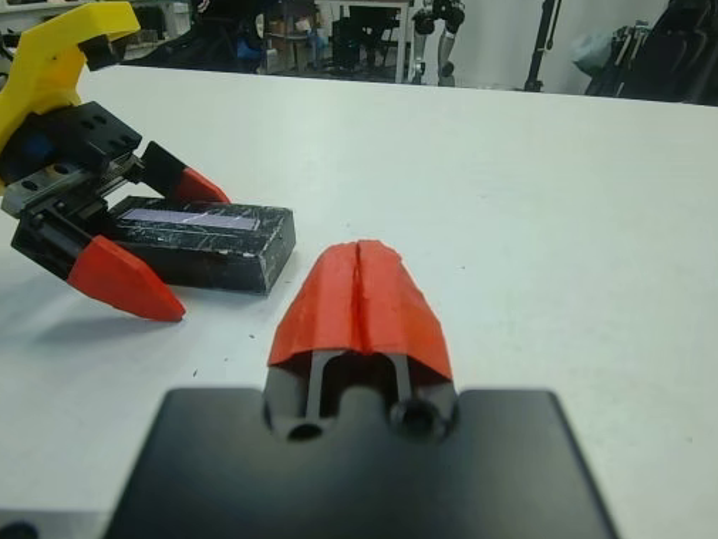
Tell me the distance between the camera and the surface at <430, 0>. Use mm. A rough figure will do.
=> 2460mm
Tell me the distance between the camera and the surface at <658, 474>. Use mm. A rough figure will do.
=> 151mm
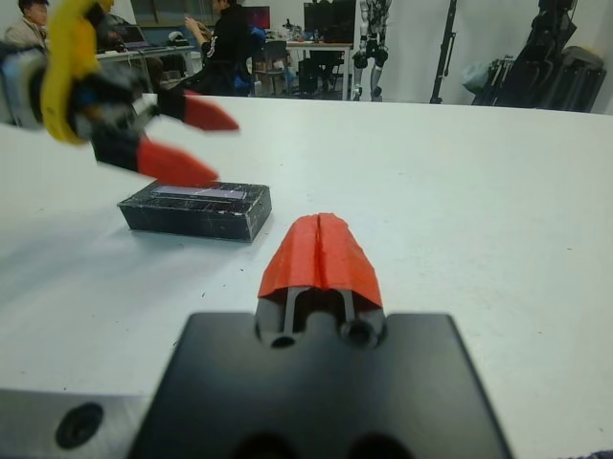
Tell me the distance between the camera and the surface at <314, 175>. Use mm. A rough figure will do.
=> 335mm
Tell me the distance between the camera and the surface at <456, 87>. Use mm. A rough figure will do.
=> 2894mm
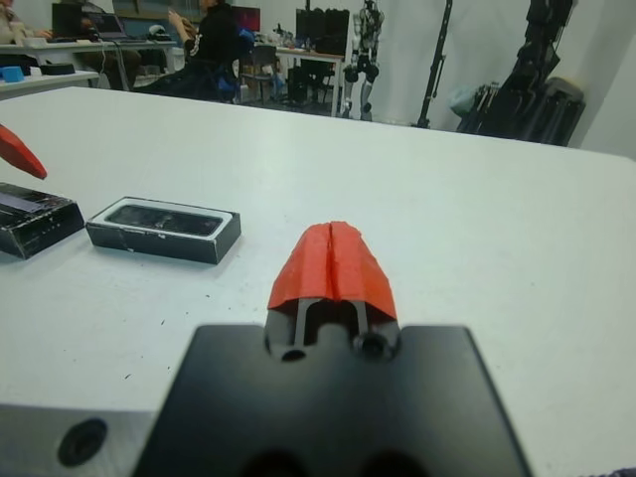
Tell me the distance between the camera and the surface at <596, 95>. Use mm. A rough figure will do.
=> 2140mm
Tell me the distance between the camera and the surface at <156, 180>. Use mm. A rough figure will do.
=> 336mm
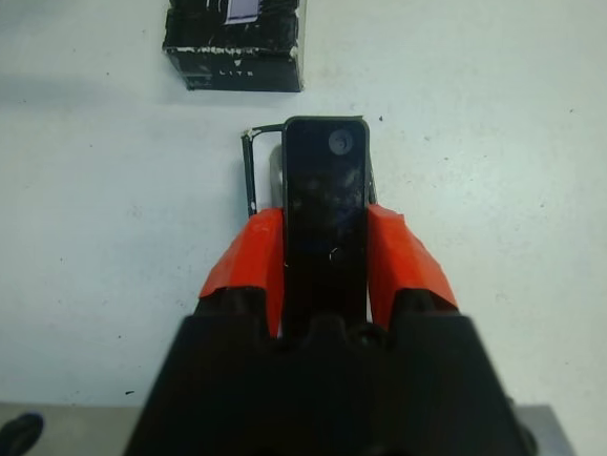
Tell me the distance between the camera and the surface at <33, 312>. Use mm. A rough figure will do.
=> 141mm
Tell me the distance between the camera and the surface at <479, 48>. Use mm. A rough figure will do.
=> 148mm
